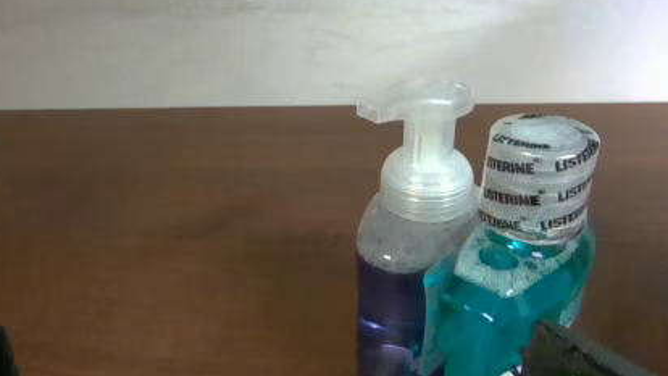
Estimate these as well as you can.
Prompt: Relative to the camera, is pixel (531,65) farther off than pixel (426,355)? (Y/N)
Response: Y

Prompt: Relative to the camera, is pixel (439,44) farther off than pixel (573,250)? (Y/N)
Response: Y

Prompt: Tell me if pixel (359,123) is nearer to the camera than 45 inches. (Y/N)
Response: Y

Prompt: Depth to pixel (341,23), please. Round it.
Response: 23 inches

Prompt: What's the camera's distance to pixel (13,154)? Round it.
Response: 22 inches

